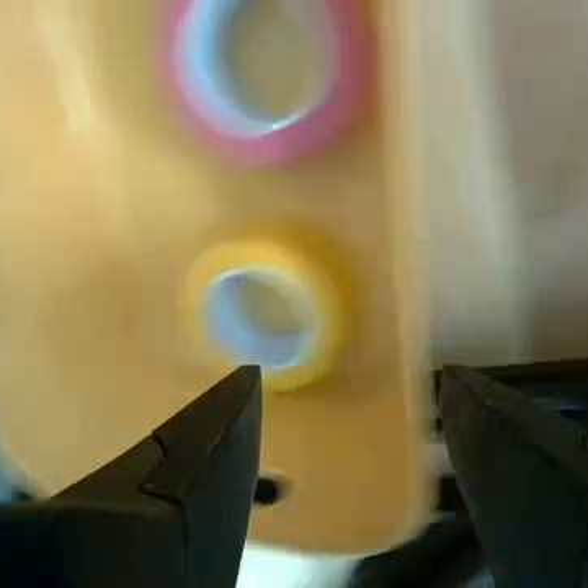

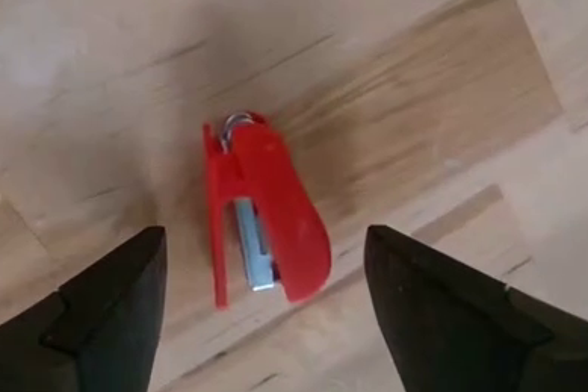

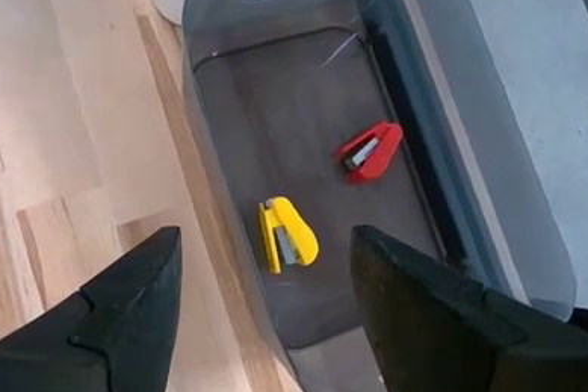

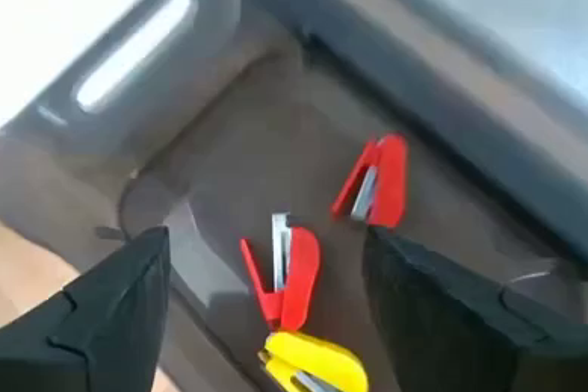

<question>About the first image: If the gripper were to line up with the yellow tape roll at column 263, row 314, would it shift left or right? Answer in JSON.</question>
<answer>{"result": "left"}</answer>
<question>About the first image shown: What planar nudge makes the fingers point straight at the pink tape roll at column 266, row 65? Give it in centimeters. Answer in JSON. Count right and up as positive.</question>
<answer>{"right_cm": -2.4, "up_cm": 6.5}</answer>
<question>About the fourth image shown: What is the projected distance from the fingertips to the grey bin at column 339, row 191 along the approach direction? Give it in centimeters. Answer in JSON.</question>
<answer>{"result_cm": 9.7}</answer>
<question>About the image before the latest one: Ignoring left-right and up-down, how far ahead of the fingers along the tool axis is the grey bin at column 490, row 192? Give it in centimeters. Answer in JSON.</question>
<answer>{"result_cm": 14.5}</answer>
